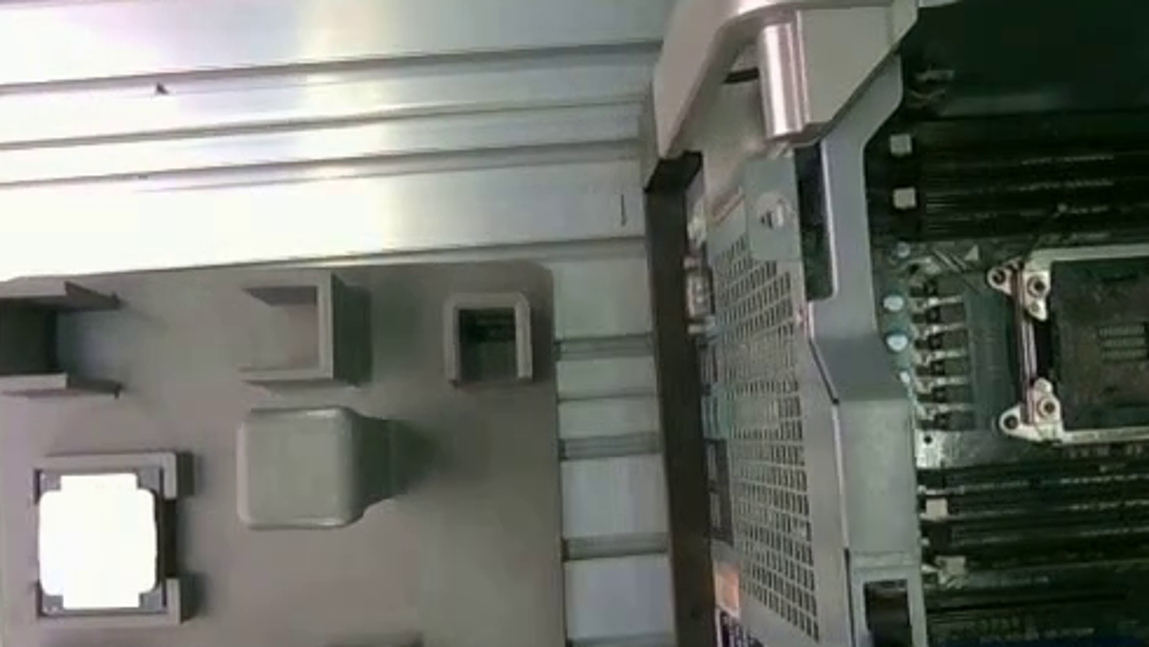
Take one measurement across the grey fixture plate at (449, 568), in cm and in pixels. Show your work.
True size ≈ 21.6 cm
Opposite edges: (1, 544), (559, 527)
Size in pixels = √((559 − 1)² + (544 − 527)²) = 558 px
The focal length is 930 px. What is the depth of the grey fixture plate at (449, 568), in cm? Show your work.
Depth = focal length × true size ÷ size in pixels = 930 × 21.6 ÷ 558 = 36.0 cm
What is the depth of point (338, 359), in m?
0.331
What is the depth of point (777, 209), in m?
0.219
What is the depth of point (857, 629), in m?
0.202
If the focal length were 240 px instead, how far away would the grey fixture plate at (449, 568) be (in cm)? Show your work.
Depth = focal length × true size ÷ size in pixels = 240 × 21.6 ÷ 558 = 9.3 cm
